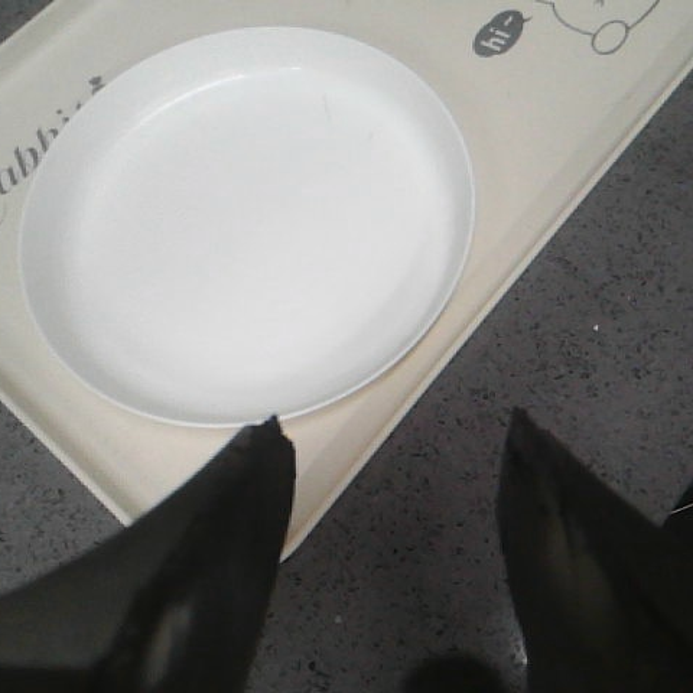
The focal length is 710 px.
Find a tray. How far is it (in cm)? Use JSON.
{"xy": [549, 85], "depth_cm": 32.0}
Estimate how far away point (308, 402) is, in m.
0.26
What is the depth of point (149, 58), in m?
0.32
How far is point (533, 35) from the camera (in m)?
0.33
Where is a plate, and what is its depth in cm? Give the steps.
Position in the image: (247, 220)
Opposite edges: (20, 263), (472, 188)
Span in the image = √((472 − 20)² + (263 − 188)²) = 458 px
Real span ≈ 18.4 cm
Distance from the camera = focal length × real span / span in the image = 710 × 18.4 / 458 = 28.5 cm
